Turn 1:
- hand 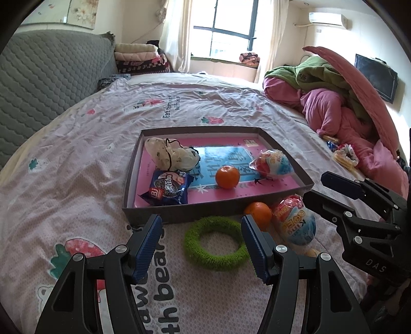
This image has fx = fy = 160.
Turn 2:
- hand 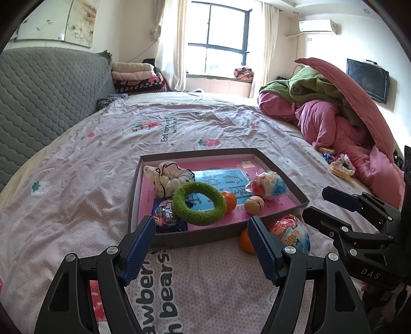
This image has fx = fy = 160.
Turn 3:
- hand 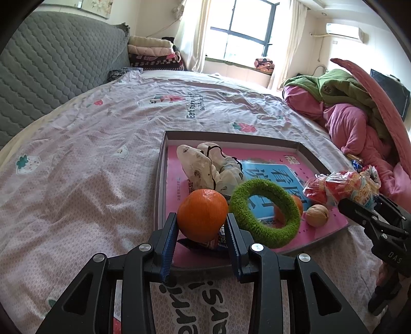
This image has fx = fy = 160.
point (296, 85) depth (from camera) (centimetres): 76.6
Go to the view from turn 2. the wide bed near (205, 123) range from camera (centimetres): 63.7
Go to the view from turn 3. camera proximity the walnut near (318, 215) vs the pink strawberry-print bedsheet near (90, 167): walnut
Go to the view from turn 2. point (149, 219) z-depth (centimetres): 10.8
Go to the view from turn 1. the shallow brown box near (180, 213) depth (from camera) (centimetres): 18.9
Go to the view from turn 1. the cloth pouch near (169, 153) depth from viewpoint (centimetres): 22.7
